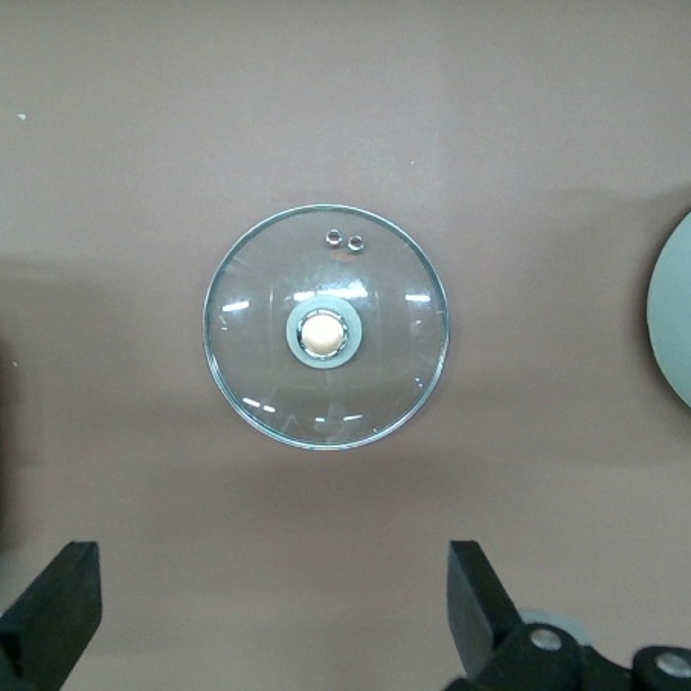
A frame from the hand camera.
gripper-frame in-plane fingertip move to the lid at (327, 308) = 2.2cm right, 5.0cm up
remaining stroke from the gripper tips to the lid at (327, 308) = 37.6cm
